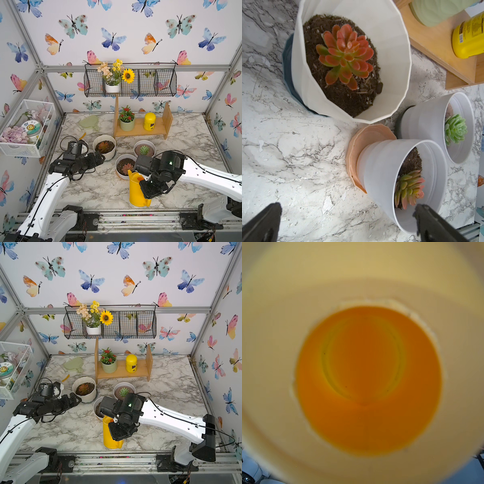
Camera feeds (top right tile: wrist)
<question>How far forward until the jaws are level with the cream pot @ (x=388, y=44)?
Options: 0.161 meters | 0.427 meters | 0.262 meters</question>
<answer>0.161 meters</answer>
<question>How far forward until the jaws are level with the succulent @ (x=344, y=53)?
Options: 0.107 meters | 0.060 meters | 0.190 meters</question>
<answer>0.107 meters</answer>
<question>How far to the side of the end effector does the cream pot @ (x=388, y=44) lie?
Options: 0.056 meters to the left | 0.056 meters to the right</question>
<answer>0.056 meters to the right</answer>
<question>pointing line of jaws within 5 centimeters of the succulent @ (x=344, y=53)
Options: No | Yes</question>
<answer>No</answer>
